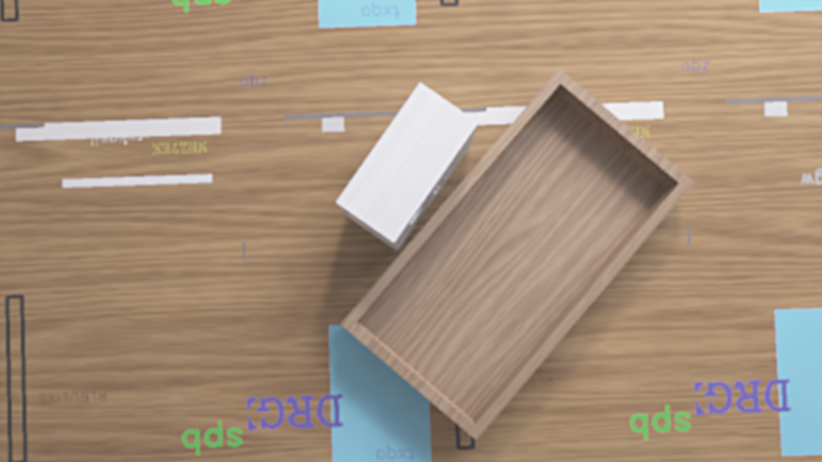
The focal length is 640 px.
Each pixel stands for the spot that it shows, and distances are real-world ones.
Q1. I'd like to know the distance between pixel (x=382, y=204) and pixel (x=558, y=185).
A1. 11.5 centimeters.

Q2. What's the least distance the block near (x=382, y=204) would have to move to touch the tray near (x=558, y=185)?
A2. 0.5 centimeters.

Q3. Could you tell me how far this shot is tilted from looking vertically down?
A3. 7 deg.

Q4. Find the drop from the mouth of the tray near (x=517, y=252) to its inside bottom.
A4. 1.8 centimeters.

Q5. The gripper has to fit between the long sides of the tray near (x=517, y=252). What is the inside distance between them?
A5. 8.9 centimeters.

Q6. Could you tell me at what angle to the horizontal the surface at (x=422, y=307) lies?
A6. 0 deg.

